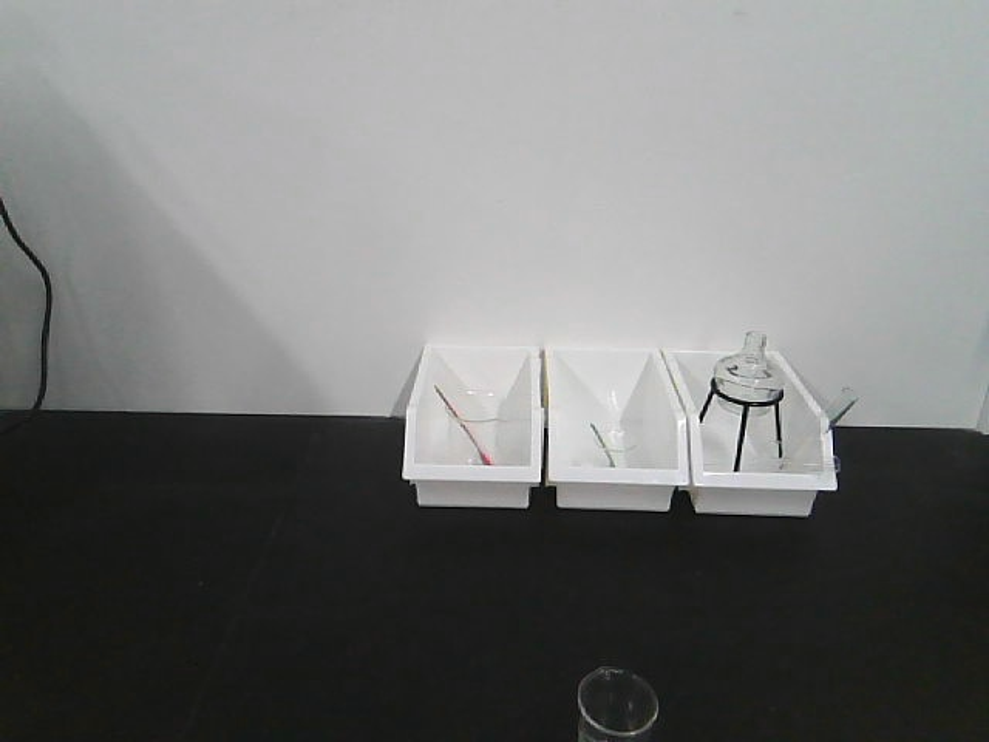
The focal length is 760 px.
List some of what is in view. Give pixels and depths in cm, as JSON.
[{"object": "black wire tripod stand", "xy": [713, 391], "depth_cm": 101.5}, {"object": "glass beaker in left bin", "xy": [475, 413], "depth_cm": 104.6}, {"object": "round-bottom glass flask", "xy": [747, 379], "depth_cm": 90.2}, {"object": "small beaker in middle bin", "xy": [609, 444], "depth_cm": 98.7}]
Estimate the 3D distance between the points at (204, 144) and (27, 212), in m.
0.255
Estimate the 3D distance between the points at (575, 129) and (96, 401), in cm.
76.5
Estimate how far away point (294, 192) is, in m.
0.951
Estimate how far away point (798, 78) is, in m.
0.878
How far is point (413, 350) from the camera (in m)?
1.037
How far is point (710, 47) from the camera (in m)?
0.875
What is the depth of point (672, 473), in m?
0.840
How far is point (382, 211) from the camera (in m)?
0.956
